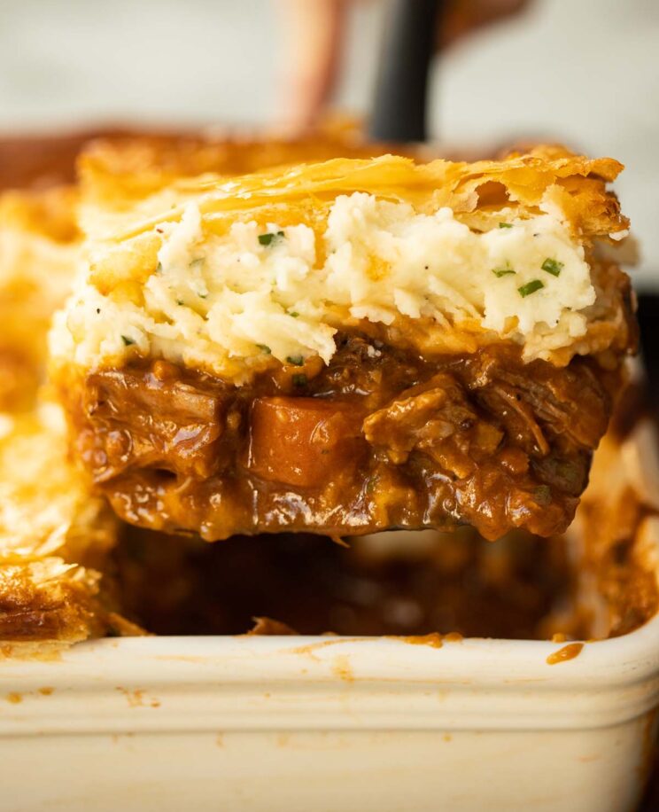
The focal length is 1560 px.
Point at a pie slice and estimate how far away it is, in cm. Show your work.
Position in the image: (348, 342)
Edge pixels: (56, 369), (631, 320)
Span in pixels = sqrt((631 - 56)^2 + (369 - 320)^2) = 577 px
Physical span: about 10.3 cm
Distance from the camera = focal length * physical span / span in pixels = 1560 * 10.3 / 577 = 27.8 cm
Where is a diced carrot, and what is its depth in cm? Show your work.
Position in the image: (303, 440)
Edge pixels: (250, 441), (360, 437)
Span in pixels = sqrt((360 - 250)^2 + (441 - 437)^2) = 110 px
Physical span: about 1.9 cm
Distance from the camera = focal length * physical span / span in pixels = 1560 * 1.9 / 110 = 26.9 cm
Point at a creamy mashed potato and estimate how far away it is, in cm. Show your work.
Position in the image: (342, 285)
Edge pixels: (63, 316), (585, 263)
Span in pixels = sqrt((585 - 63)^2 + (316 - 263)^2) = 525 px
Physical span: about 9.2 cm
Distance from the camera = focal length * physical span / span in pixels = 1560 * 9.2 / 525 = 27.3 cm
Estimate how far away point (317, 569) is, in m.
0.361
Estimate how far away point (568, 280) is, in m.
0.270
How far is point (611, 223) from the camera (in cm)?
27.0
